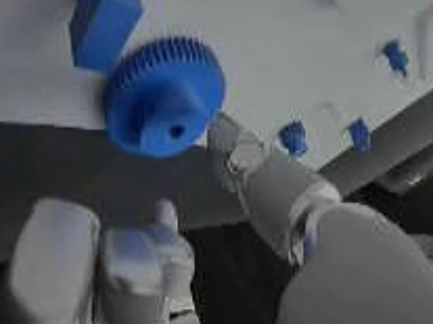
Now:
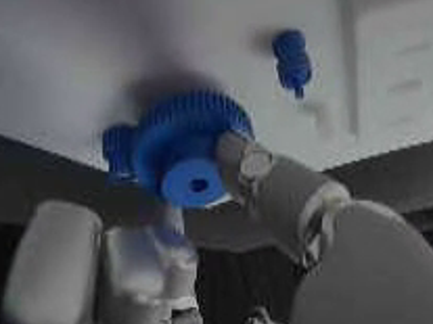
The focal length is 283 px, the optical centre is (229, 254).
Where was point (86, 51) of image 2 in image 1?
[293, 81]
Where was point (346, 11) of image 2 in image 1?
[416, 24]
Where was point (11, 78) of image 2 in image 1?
[244, 106]
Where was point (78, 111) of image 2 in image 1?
[271, 119]
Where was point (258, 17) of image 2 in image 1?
[377, 42]
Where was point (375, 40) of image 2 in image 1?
[432, 33]
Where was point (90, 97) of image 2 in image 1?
[282, 108]
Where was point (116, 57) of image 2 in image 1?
[306, 81]
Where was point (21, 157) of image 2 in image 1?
[211, 166]
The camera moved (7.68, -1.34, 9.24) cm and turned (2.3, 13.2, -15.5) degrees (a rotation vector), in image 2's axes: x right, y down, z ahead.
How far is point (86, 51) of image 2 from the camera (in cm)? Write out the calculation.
Same point in image 1: (293, 81)
Lens distortion: too large to triangulate
Depth ≈ 8.7 cm
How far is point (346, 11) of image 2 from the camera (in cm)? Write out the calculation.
Same point in image 1: (416, 24)
Lens distortion: too large to triangulate
Depth ≈ 8.6 cm
